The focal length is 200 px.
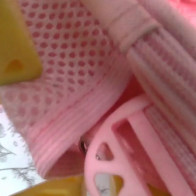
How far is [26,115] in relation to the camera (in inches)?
1.83

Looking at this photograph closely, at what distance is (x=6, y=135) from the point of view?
0.680 feet

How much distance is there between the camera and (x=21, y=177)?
18.5 centimetres

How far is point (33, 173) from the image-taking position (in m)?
0.187

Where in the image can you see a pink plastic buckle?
(145,179)

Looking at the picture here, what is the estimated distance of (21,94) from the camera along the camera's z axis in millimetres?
47

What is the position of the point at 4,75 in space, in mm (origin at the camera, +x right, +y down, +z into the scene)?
(-20, -5, 41)

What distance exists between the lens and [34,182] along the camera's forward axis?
183mm

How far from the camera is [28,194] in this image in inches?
2.61

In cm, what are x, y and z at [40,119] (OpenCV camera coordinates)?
(-1.4, 0.5, 4.7)

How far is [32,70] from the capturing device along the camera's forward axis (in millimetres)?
46
